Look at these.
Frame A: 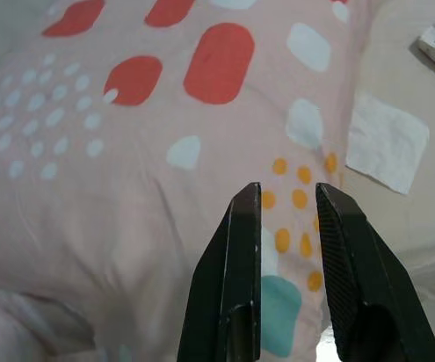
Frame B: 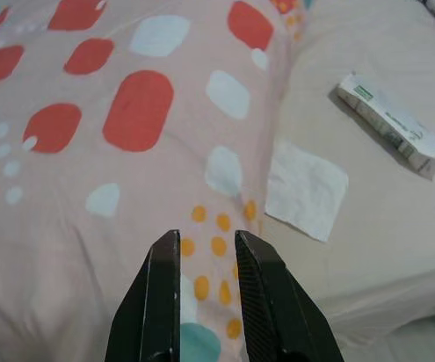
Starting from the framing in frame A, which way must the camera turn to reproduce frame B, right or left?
Right.
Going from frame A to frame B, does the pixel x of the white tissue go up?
No.
